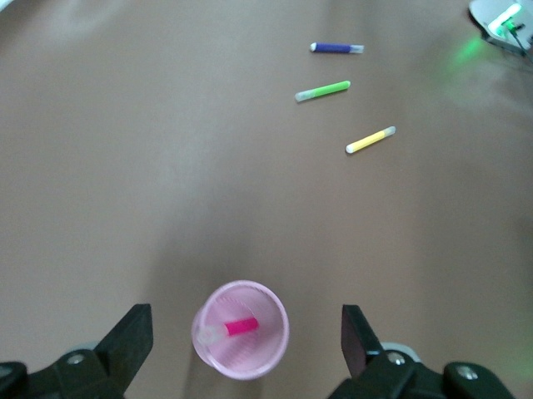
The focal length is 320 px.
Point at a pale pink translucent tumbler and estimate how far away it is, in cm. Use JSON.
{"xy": [243, 357], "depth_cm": 38.5}
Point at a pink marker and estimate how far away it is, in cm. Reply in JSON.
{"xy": [210, 334], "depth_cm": 30.1}
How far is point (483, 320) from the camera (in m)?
0.532
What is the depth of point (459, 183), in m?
0.650
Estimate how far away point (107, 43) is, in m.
0.516
